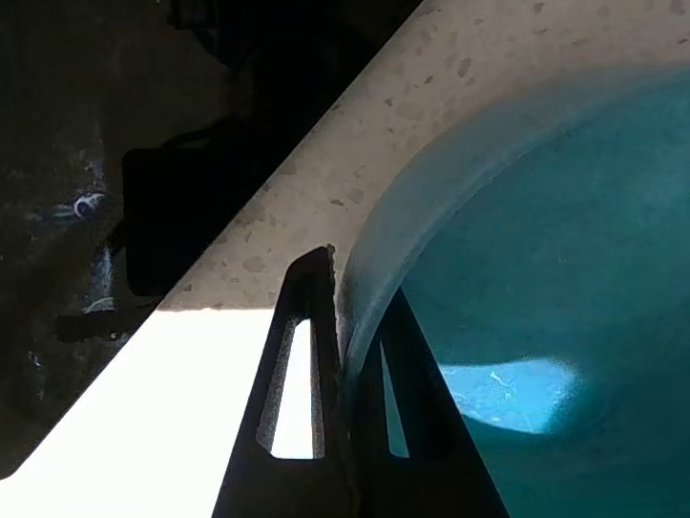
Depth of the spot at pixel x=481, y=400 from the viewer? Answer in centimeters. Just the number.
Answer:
17.2
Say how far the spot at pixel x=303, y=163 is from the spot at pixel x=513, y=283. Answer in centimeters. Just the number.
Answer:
6.2
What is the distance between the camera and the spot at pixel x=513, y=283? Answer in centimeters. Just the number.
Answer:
16.2
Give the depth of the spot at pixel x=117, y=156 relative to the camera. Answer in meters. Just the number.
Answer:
0.136
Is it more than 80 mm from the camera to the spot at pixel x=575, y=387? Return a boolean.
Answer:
true
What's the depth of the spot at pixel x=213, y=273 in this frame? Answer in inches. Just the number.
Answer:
5.9
